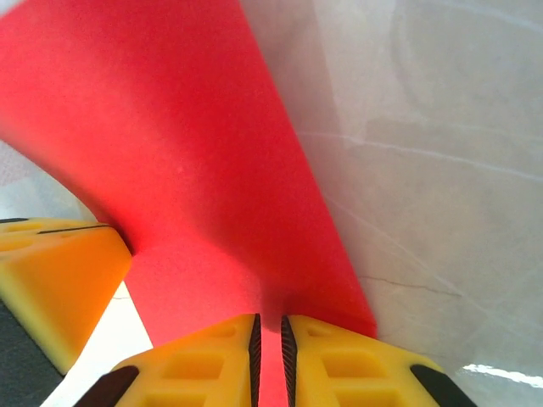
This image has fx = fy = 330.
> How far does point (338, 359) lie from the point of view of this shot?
6.9 cm
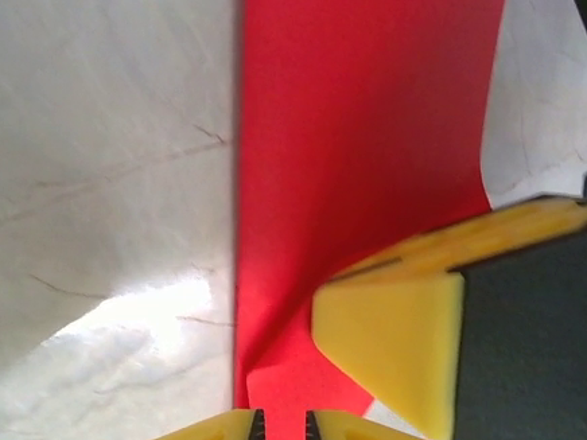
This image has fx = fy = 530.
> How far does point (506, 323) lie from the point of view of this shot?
9.7 cm
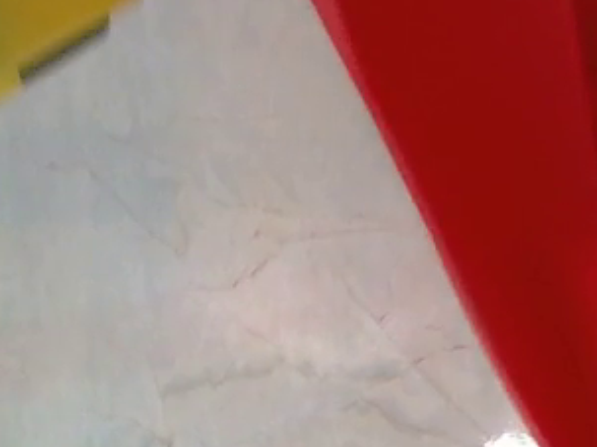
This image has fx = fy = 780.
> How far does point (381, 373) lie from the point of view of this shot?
19.5 cm
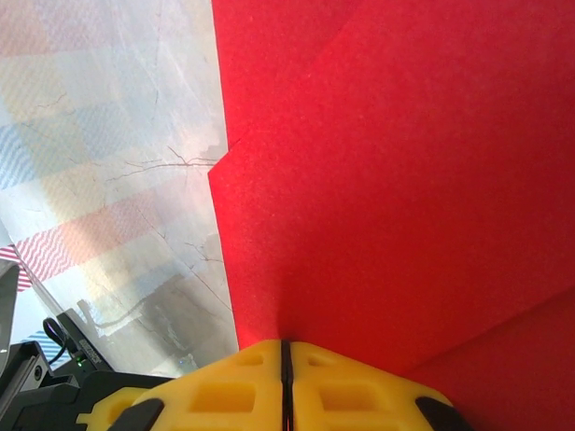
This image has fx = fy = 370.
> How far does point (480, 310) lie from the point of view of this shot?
5.1 cm
